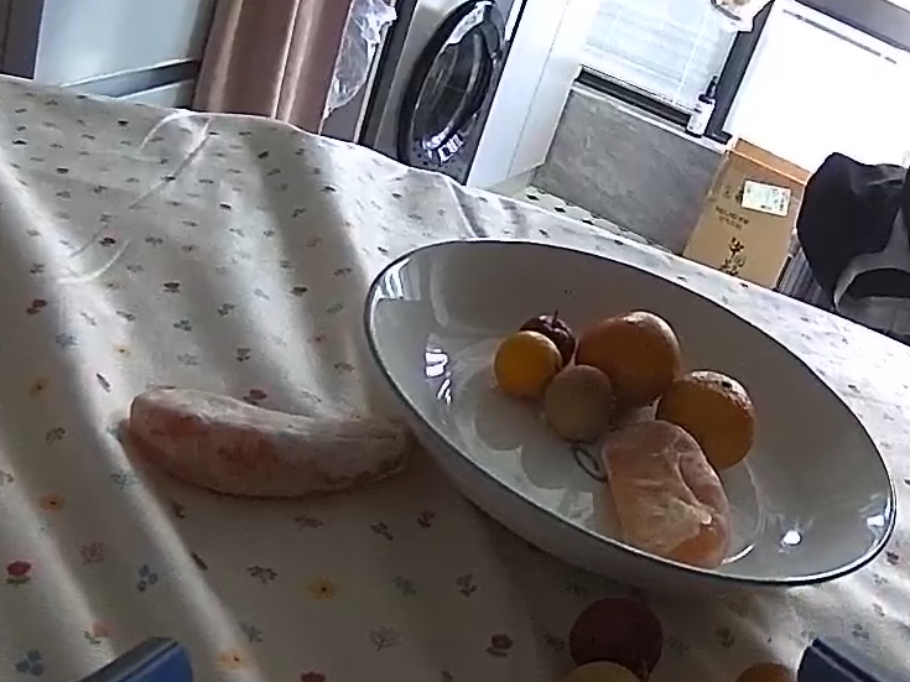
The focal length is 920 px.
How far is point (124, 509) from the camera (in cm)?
23.6
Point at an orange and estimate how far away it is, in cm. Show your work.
Location: (706, 401)
Endpoints: (676, 379), (751, 447)
Apparent span = sqrt((751 - 676)**2 + (447 - 379)**2) = 101 px
Real span ~ 3.9 cm
Depth = focal length * real span / apparent span = 920 * 3.9 / 101 = 35.5 cm
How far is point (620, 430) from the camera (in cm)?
35.1
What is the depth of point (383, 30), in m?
1.498
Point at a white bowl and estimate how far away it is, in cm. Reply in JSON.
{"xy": [809, 496], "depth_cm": 34.1}
